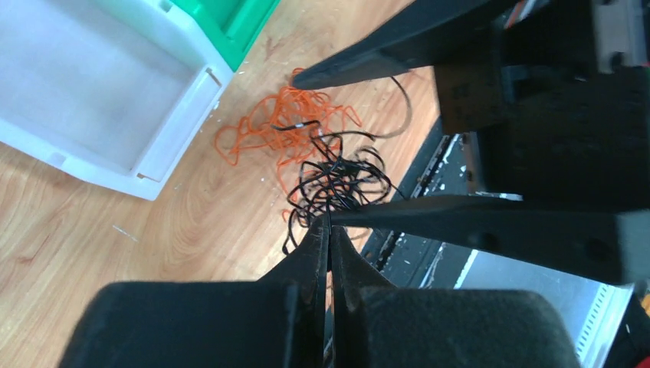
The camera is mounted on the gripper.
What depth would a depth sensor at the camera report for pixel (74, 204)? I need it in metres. approx. 0.255 metres
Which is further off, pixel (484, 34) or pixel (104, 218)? pixel (104, 218)
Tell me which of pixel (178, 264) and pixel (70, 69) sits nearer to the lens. pixel (70, 69)
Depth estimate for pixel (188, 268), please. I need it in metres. approx. 0.296 metres
